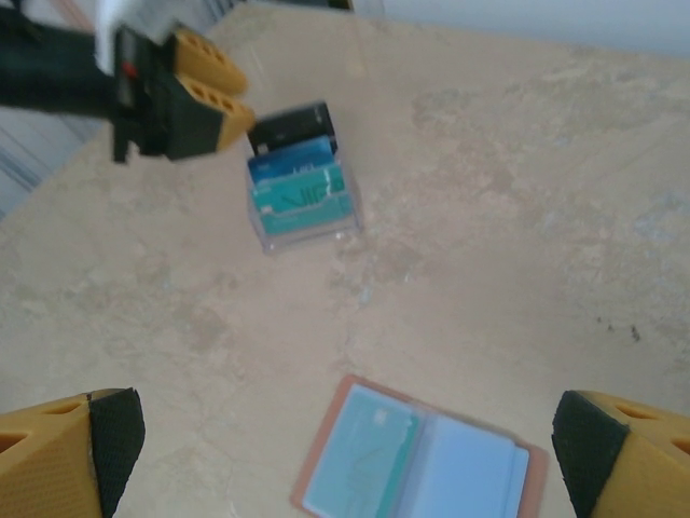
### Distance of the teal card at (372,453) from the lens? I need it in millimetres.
It's 315 millimetres away.

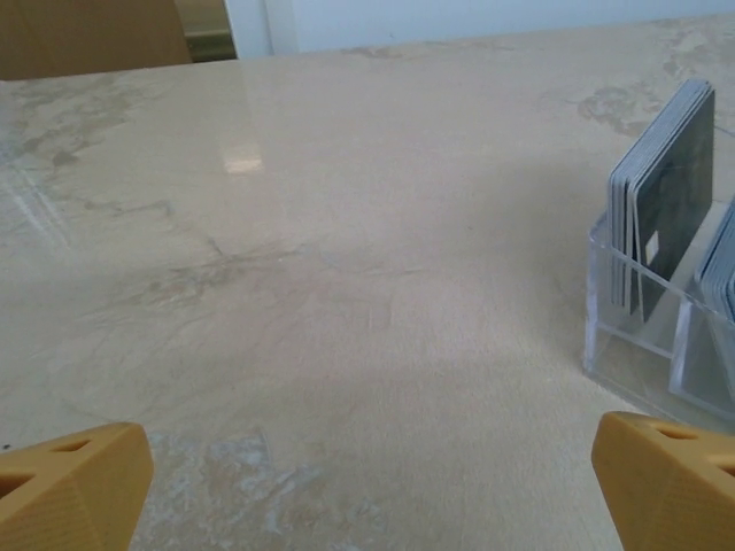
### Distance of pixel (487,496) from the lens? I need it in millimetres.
It's 154 millimetres away.

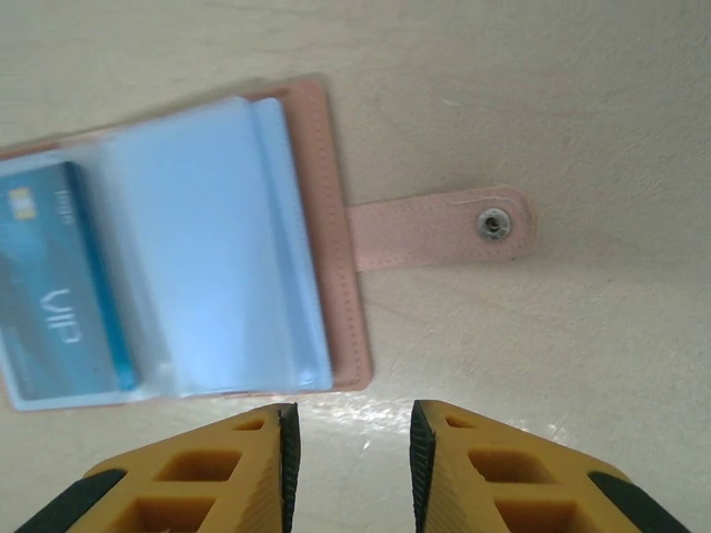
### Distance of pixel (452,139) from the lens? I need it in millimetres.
It's 135 millimetres away.

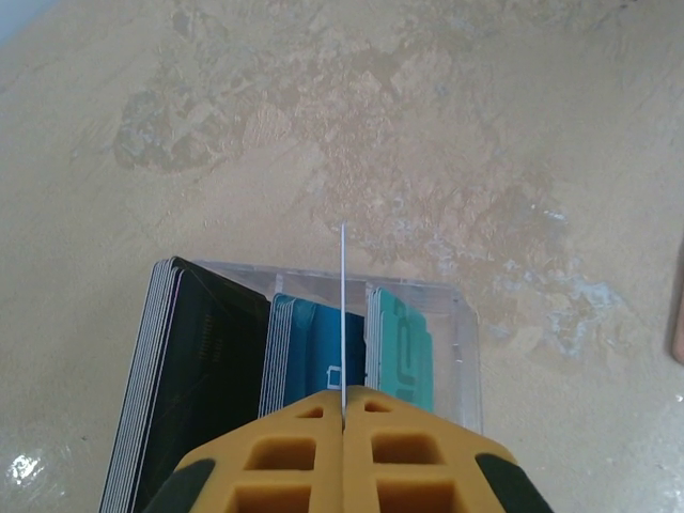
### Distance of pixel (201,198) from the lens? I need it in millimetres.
It's 234 millimetres away.

